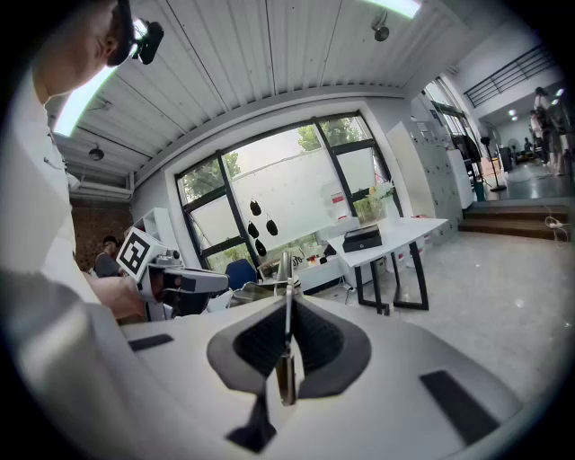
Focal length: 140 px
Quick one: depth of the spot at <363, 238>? around 0.77m
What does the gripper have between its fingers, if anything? A thin metallic object
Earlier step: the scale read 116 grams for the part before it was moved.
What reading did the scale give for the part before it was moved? The scale read 116 grams.
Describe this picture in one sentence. A fisheye view from a gripper shows its dark jaws in front of a bright room with large windows, a white table and people nearby.
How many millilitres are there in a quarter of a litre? There are 250 millilitres in a quarter of a litre.
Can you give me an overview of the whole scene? The camera looks past a gripper's dark jaws into a bright indoor space with a corrugated ceiling and large dark-framed windows. A white table with dark legs stands near the windows with a dark object on top, and a person is close by on the left next to a device carrying a black-and-white square marker. On the right, a few steps lead up to another area where more people can be seen.
